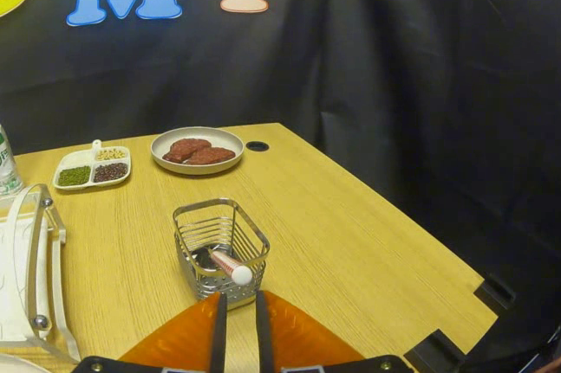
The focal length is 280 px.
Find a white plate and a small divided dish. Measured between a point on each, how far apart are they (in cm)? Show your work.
White plate: pixel (222, 138), depth: about 60.6 cm
Small divided dish: pixel (102, 157), depth: about 53.0 cm
Difference across the image: about 24.8 cm
Depth difference = 60.6 - 53.0 = 7.6 cm
Straight-line distance = sqrt(difference across the image^2 + depth difference^2) = sqrt(24.8^2 + 7.6^2) = 25.9 cm
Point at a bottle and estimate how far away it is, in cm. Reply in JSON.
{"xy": [3, 183], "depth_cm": 36.8}
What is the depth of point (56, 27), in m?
0.536
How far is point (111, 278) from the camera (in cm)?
29.0
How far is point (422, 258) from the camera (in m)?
0.319
